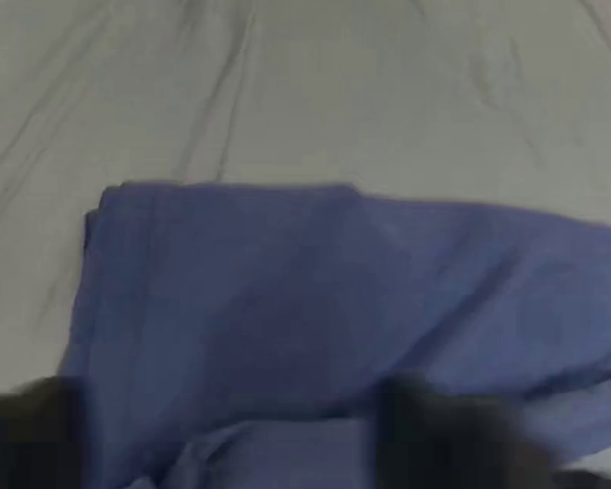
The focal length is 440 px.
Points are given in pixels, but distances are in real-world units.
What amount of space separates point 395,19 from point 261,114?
0.18 m

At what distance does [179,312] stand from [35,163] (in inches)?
4.81

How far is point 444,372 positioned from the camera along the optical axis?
0.22 metres

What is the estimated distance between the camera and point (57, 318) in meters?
0.19

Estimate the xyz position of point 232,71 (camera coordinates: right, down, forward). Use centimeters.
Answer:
(-4.7, -11.8, 27.7)

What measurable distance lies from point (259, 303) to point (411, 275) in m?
0.09

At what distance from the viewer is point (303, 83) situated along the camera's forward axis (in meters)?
0.29

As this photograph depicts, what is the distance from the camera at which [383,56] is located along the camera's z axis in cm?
32.7

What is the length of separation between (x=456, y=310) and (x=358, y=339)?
64mm

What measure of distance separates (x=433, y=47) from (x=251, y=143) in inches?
8.16

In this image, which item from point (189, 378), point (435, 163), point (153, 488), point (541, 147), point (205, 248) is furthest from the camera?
point (541, 147)

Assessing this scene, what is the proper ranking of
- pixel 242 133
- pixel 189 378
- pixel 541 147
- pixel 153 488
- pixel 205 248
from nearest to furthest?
pixel 153 488, pixel 189 378, pixel 205 248, pixel 242 133, pixel 541 147

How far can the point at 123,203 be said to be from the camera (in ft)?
0.70

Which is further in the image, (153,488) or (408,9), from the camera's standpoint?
(408,9)

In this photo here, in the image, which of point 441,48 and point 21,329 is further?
point 441,48

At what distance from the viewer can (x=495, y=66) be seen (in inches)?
14.59

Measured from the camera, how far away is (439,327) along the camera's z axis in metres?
0.23

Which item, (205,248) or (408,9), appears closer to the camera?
(205,248)

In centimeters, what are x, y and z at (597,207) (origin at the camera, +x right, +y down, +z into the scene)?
(25.7, -2.5, 33.2)

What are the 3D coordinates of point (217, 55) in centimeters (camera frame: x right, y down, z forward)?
(-5.9, -13.1, 28.0)

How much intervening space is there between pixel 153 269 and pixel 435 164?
0.20 meters

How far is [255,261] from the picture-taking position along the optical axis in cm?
21.9

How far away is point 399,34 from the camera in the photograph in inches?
13.63
